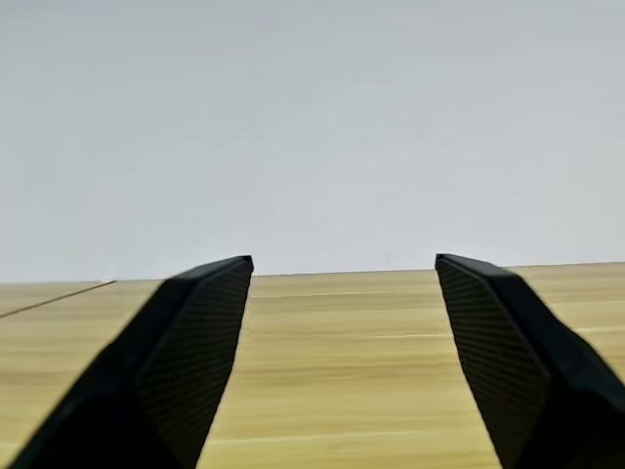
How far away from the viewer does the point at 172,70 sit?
54.0 centimeters.
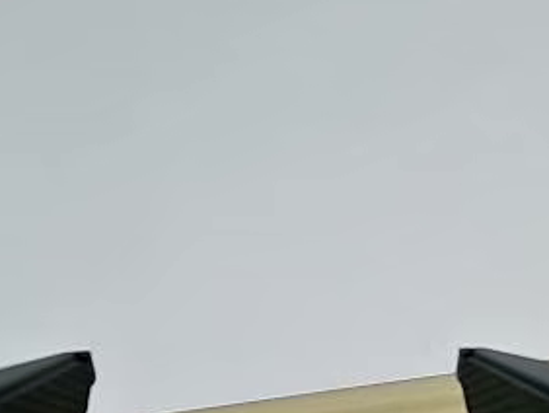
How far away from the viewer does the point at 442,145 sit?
55.8 centimeters.
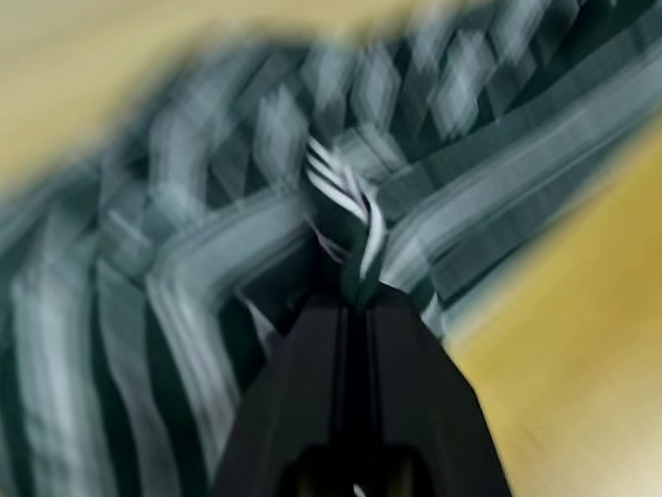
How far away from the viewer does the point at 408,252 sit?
14.3 centimeters.
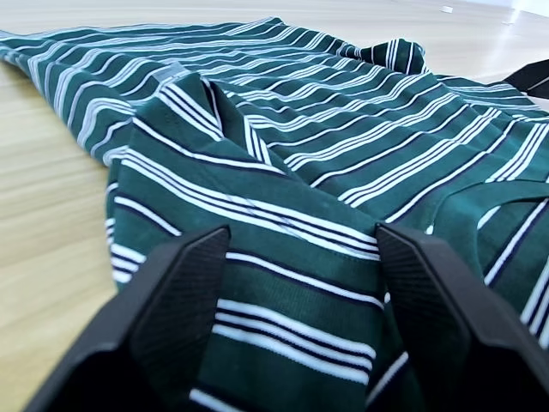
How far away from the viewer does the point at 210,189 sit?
11.7 centimeters.
